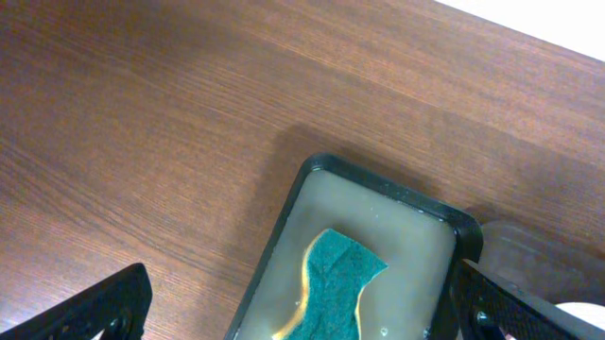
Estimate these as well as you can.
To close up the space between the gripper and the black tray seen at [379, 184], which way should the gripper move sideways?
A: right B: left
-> A: right
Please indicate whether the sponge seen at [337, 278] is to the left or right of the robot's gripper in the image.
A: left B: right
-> B: right
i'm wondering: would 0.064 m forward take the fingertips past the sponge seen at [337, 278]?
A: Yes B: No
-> B: No
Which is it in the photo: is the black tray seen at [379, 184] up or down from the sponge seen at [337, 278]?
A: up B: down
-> A: up
